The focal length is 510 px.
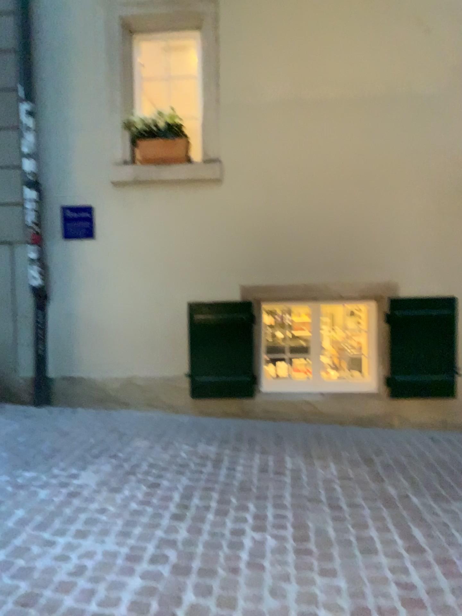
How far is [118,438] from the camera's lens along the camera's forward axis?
3645 millimetres

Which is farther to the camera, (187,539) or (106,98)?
(106,98)

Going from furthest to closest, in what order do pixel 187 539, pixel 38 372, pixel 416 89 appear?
pixel 38 372 > pixel 416 89 > pixel 187 539

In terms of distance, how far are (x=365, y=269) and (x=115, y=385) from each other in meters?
2.34

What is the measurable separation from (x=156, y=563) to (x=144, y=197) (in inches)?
115

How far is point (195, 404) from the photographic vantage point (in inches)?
170

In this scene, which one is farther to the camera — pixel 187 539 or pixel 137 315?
pixel 137 315

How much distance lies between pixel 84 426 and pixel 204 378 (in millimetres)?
1037

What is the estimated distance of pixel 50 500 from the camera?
2.72 m

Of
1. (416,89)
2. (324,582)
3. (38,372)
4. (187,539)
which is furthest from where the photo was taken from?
(38,372)

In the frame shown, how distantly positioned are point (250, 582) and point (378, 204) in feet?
10.1

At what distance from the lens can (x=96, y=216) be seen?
4.35 m

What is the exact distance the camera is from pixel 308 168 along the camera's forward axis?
422 cm

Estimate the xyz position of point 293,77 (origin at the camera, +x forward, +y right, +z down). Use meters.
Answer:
(4.16, 0.52, -1.82)

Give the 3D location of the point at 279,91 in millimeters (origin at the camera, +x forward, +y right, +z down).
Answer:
(4180, 400, -1709)

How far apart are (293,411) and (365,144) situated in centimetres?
228

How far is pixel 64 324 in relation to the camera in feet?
14.6

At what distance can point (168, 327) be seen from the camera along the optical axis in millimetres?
4398

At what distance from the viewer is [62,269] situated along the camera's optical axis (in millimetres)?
4406

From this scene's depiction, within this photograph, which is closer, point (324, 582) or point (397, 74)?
point (324, 582)

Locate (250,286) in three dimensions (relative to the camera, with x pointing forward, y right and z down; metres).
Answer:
(4.33, 0.17, -0.13)

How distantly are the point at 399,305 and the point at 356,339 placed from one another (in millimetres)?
475

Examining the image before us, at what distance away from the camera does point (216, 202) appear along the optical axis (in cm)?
429
